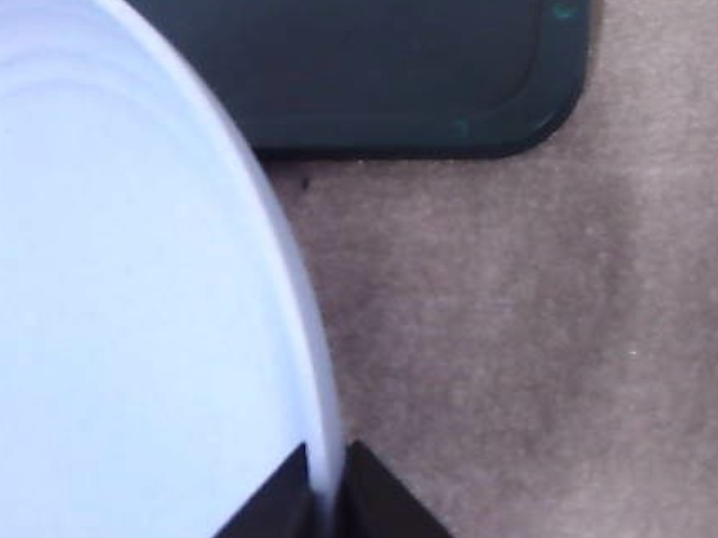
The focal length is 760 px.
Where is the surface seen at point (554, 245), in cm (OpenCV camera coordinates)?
(5.3, -0.6, 20.7)

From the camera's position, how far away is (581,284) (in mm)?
202

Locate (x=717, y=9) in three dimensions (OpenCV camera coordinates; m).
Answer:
(0.094, -0.068, 0.206)

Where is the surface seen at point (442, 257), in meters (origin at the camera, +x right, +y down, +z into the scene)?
(0.024, -0.003, 0.218)

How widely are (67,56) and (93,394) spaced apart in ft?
0.244

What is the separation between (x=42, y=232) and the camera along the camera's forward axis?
177mm

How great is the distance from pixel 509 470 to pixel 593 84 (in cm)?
10.7

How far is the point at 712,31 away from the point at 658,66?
0.050 feet

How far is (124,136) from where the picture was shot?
0.152 m

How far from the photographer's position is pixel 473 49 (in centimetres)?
22.4

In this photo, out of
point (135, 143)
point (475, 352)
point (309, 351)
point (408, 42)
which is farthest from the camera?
point (408, 42)

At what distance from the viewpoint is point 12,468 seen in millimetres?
193

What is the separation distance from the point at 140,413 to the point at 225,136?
3.16 inches

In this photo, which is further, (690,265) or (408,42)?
(408,42)

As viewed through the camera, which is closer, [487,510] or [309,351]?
[309,351]

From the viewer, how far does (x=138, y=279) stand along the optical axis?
0.517 feet

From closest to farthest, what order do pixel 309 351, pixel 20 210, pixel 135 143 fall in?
pixel 309 351, pixel 135 143, pixel 20 210

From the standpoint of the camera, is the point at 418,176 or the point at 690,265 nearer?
the point at 690,265

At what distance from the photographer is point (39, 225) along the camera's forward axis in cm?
17.7

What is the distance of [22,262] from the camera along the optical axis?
18.3cm

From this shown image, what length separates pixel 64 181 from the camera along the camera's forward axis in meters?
0.169

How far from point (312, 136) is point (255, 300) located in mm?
110

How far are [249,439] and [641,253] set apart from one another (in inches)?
4.54
